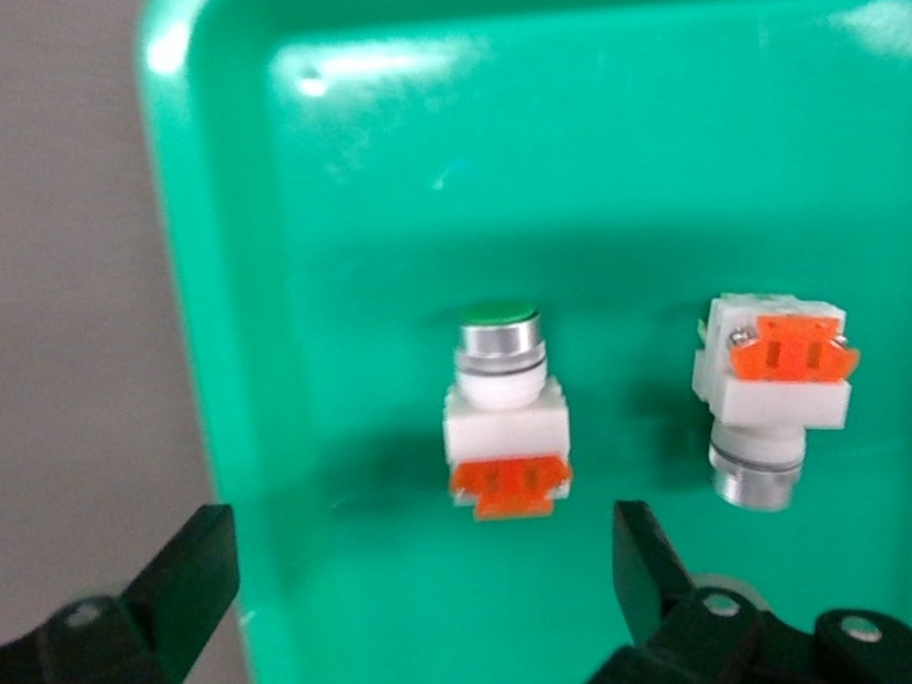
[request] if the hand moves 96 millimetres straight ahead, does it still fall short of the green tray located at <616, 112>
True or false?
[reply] False.
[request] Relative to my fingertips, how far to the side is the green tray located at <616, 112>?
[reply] Estimate: 5.6 centimetres to the right.
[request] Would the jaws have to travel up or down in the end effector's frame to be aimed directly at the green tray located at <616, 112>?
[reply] Move up.
